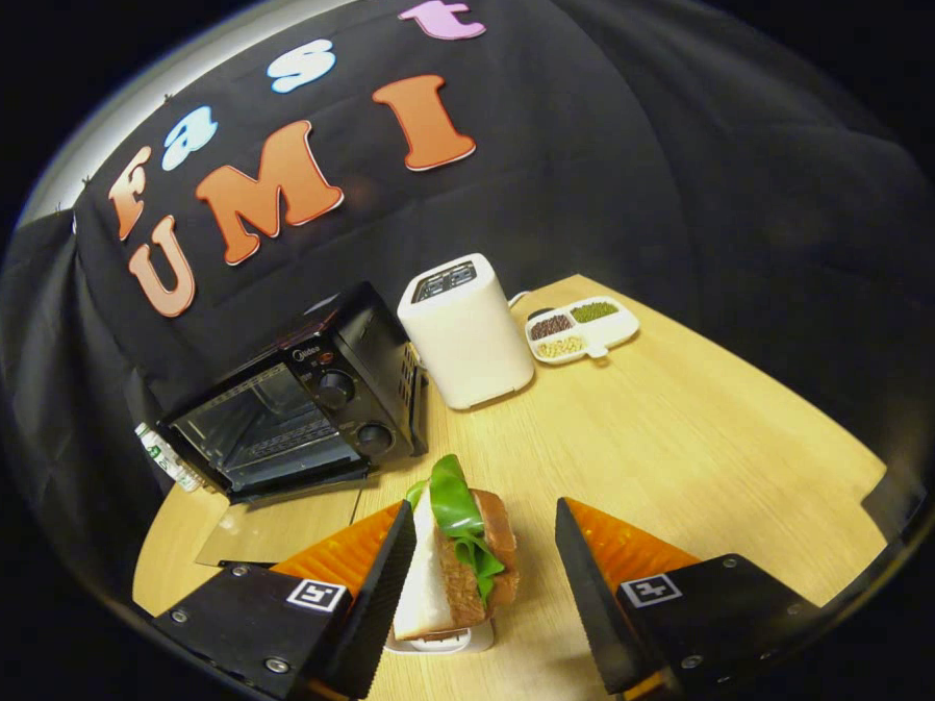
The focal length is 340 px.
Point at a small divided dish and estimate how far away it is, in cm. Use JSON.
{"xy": [592, 324], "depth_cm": 42.3}
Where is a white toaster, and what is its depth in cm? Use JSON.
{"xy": [454, 314], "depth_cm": 33.3}
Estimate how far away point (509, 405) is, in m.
0.378
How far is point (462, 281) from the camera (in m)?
0.343
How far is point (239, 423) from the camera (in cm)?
43.3
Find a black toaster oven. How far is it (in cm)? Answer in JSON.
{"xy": [310, 416], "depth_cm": 43.8}
